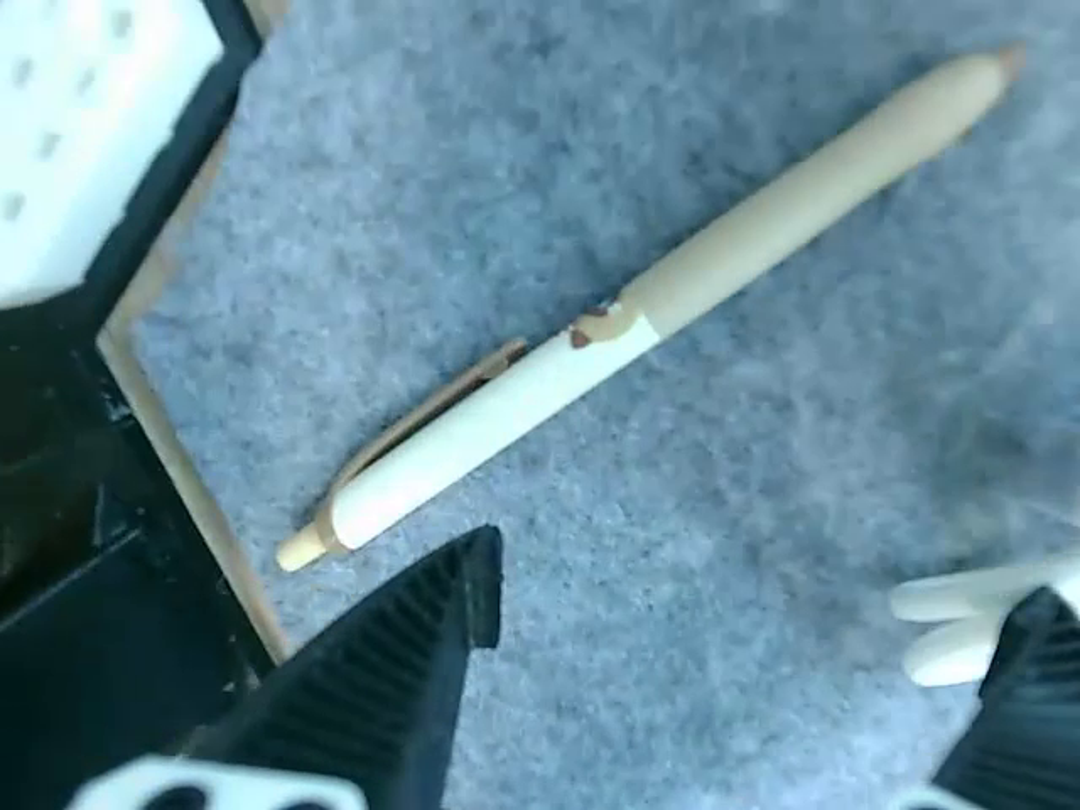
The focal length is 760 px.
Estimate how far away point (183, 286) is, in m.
0.127
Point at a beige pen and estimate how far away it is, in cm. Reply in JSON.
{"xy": [650, 306], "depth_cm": 11.8}
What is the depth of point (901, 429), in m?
0.129
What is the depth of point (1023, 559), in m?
0.135
